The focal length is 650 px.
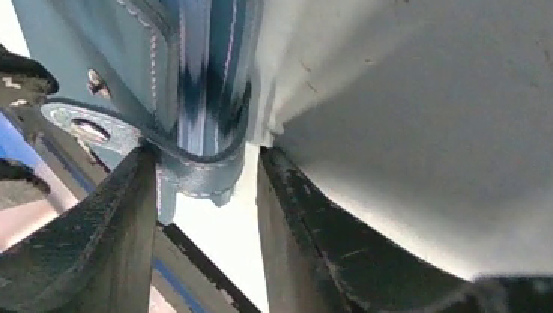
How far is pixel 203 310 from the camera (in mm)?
330

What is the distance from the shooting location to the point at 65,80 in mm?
167

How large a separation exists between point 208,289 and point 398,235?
0.597 ft

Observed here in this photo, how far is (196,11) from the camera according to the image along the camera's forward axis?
4.25 inches

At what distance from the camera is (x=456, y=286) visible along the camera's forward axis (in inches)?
2.92

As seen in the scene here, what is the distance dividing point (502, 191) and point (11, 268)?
6.8 centimetres

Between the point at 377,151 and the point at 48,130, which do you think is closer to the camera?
the point at 377,151

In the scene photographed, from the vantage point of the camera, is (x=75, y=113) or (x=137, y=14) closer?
(x=137, y=14)

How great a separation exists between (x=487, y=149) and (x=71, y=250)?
0.058m

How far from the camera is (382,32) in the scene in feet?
0.306

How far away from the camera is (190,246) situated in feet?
0.921

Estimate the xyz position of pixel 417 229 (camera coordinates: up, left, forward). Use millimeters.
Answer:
(-13, -25, 124)

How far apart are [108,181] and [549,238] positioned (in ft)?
0.236

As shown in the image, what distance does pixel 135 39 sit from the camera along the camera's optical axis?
11.3 centimetres

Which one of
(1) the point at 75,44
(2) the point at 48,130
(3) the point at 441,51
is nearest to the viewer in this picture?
(3) the point at 441,51

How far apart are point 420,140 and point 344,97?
15 mm

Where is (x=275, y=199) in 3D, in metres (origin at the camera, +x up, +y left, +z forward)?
(-0.007, 0.000, 0.111)

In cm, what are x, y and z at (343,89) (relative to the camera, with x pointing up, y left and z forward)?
(1.1, -1.1, 11.1)

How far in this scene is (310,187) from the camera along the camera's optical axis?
116 mm

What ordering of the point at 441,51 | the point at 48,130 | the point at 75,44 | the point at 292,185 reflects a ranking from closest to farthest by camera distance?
the point at 441,51 < the point at 292,185 < the point at 75,44 < the point at 48,130

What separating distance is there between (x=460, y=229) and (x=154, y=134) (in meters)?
0.064

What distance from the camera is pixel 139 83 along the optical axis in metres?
0.126

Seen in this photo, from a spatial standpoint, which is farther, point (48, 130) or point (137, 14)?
point (48, 130)
